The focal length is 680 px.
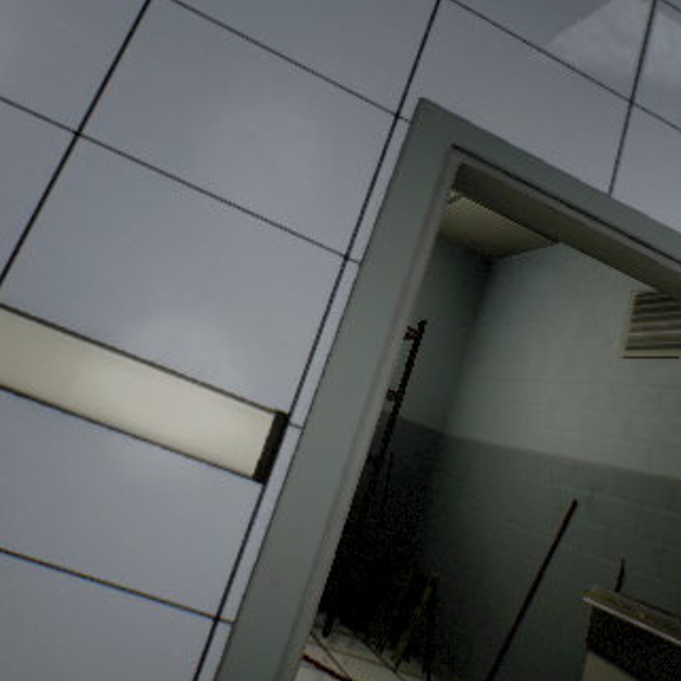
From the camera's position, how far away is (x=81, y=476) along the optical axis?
1716 mm

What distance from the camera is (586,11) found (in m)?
2.32

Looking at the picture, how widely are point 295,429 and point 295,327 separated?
0.27 meters

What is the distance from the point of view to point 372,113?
2012mm

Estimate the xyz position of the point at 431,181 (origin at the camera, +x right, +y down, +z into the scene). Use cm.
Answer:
(28, -50, 204)

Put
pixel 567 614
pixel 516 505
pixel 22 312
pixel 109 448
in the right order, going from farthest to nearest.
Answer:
pixel 516 505 > pixel 567 614 > pixel 109 448 > pixel 22 312

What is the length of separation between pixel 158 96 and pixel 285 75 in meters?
0.39

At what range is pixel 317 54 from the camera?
6.40 feet

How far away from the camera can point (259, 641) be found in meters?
1.83

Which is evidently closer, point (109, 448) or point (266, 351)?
point (109, 448)

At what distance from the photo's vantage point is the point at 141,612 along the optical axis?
1763 millimetres

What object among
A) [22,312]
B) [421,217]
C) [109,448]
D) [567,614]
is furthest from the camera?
[567,614]

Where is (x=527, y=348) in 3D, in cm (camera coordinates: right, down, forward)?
(147, 2, 552)

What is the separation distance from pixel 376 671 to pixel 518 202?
3.50m

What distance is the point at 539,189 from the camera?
219 centimetres

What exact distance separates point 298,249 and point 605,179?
115 cm

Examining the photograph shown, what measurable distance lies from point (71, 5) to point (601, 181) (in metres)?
1.78

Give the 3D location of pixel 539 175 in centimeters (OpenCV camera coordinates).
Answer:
(65, -55, 218)

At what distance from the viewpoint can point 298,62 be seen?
1.93m

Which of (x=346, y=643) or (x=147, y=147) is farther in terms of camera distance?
(x=346, y=643)

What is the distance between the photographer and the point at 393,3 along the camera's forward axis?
80.7 inches

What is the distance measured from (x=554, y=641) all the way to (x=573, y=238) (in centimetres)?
283

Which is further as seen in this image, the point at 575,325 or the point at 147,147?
the point at 575,325
